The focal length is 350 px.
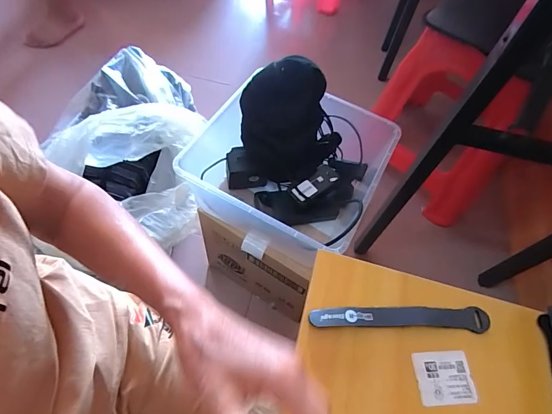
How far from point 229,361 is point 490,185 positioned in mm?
975

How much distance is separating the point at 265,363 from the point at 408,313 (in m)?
0.23

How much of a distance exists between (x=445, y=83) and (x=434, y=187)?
44.2 cm

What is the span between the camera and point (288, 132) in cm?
64.0

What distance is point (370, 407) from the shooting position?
33.9 centimetres

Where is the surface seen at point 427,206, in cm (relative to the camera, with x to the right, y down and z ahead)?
(45.6, -0.3, 105.0)

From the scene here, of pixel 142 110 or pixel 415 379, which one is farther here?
pixel 142 110

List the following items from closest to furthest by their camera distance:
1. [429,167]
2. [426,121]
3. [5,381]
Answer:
[5,381]
[429,167]
[426,121]

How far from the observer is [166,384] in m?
0.41

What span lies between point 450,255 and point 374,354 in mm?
841

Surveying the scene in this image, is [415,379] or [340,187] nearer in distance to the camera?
[415,379]

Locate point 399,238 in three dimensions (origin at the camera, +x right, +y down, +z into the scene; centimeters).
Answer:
(40.0, 10.2, 113.2)

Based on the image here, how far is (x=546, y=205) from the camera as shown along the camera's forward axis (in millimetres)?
901

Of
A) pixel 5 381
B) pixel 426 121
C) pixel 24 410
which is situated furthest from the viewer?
pixel 426 121

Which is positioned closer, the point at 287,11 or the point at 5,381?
the point at 5,381

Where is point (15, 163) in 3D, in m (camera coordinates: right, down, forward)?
(-0.186, -0.031, 0.248)

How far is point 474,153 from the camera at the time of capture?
91.0cm

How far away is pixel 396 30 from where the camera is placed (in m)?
1.29

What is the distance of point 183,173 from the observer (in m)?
0.54

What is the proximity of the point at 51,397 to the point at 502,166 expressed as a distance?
1.03 meters

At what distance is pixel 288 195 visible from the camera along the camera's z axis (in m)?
0.66

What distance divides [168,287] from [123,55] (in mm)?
828

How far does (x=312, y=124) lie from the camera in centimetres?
64.3
